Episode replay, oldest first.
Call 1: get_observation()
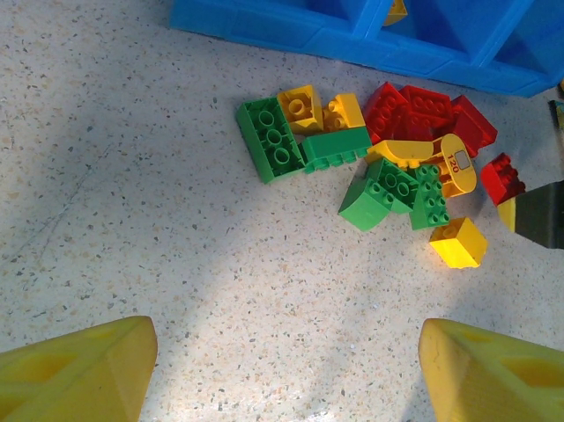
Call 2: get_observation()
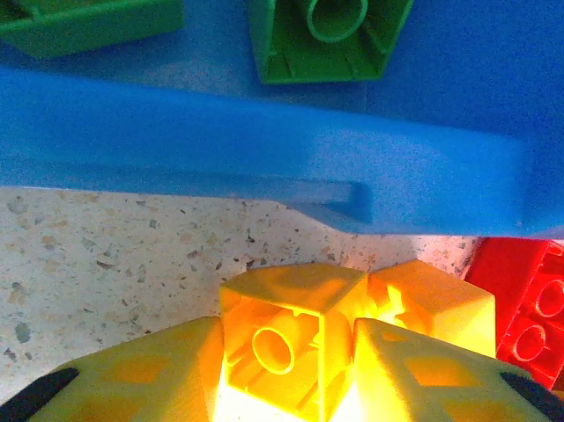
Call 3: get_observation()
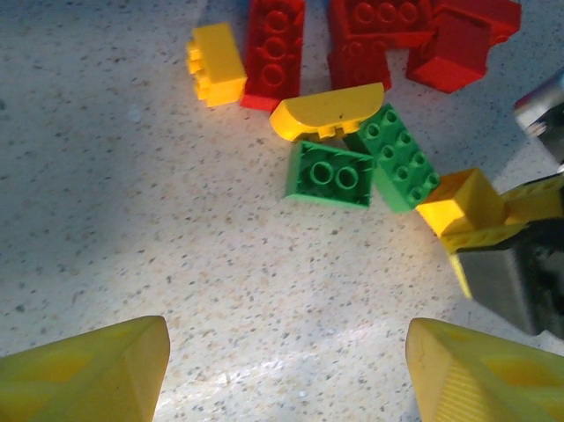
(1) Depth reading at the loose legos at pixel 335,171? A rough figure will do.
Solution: 20 cm
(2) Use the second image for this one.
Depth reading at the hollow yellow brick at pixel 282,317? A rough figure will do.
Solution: 9 cm
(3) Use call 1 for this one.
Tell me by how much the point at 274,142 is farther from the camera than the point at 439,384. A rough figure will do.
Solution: 19 cm
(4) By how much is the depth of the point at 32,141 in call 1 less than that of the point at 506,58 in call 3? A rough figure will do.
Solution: 5 cm
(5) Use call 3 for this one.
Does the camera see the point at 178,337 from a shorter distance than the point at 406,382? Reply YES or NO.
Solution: YES
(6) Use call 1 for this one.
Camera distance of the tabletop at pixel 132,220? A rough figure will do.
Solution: 23 cm
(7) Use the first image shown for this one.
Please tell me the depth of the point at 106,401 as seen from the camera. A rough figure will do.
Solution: 7 cm
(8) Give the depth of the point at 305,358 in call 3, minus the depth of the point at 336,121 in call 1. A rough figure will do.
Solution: -9 cm
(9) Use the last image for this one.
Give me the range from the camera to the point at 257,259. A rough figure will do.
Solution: 21 cm
